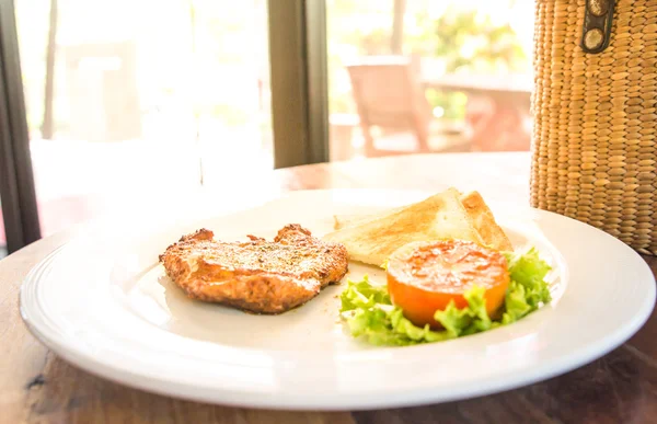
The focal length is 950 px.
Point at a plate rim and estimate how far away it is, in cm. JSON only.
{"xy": [338, 399], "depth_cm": 38.4}
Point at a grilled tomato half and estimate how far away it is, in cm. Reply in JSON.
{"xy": [445, 277], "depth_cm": 46.8}
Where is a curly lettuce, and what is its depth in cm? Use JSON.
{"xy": [454, 321], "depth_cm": 44.5}
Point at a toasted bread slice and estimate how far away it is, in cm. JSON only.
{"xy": [471, 208], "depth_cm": 63.3}
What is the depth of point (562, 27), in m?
0.597
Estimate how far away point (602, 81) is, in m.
0.583
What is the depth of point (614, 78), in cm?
57.6
